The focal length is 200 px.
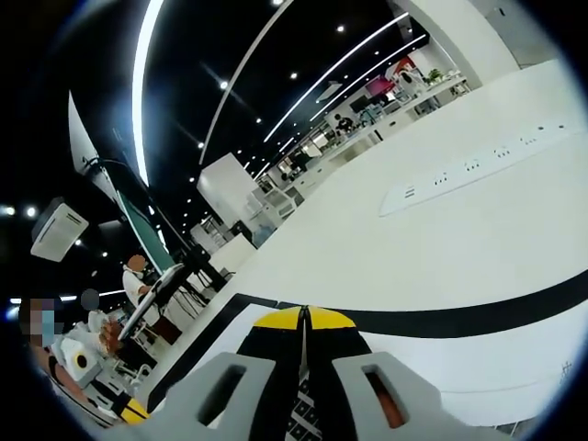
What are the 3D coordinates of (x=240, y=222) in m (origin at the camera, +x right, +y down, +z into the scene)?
(-1.405, -0.043, 4.286)

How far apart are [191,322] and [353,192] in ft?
1.655

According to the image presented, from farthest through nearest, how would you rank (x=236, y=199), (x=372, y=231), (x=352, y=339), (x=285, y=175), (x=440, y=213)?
(x=285, y=175), (x=236, y=199), (x=372, y=231), (x=440, y=213), (x=352, y=339)

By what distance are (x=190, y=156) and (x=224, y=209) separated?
151.3cm

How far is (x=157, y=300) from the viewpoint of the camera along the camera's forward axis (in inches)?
13.48

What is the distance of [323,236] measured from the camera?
284 mm

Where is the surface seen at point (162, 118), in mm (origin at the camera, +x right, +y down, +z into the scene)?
(-2234, -1694, 2155)

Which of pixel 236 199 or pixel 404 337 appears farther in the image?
pixel 236 199

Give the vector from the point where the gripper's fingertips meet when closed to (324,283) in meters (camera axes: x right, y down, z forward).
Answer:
(0.018, -0.006, 0.052)

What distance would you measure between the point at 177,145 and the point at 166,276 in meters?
3.768

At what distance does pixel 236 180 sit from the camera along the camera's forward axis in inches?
176.13

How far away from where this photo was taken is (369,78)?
4.750m

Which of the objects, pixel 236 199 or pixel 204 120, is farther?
pixel 236 199

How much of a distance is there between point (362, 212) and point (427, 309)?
0.613ft

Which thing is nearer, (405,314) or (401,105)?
(405,314)

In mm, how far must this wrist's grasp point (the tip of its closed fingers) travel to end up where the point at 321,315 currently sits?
34

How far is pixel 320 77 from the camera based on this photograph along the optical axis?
3.885 m

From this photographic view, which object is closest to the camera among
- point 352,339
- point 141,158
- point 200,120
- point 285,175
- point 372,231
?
point 352,339

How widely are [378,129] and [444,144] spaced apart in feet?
6.244

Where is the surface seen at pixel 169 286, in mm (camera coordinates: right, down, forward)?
(-326, 152, 380)

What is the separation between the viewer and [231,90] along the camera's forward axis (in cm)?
245.1

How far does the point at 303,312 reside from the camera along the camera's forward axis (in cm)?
10.2

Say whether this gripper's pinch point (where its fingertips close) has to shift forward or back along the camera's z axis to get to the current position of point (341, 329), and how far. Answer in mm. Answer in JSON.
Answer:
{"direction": "back", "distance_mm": 44}

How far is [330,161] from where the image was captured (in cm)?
246.3

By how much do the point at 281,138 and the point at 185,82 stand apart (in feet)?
11.693

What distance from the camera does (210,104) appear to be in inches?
106.03

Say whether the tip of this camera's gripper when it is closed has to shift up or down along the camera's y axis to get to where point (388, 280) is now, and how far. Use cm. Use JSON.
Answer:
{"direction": "up", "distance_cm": 2.3}
